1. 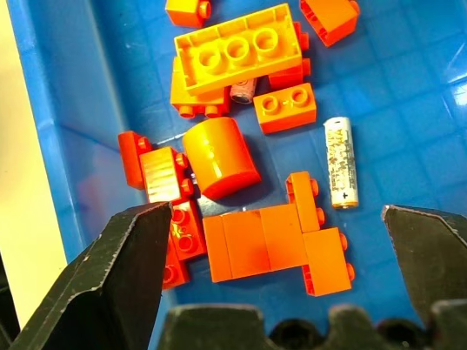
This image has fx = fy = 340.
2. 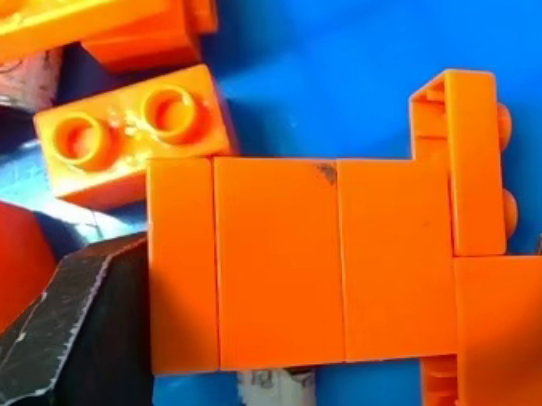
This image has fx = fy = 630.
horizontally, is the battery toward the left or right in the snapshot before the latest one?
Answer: Right.
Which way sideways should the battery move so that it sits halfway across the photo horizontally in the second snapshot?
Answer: Right.
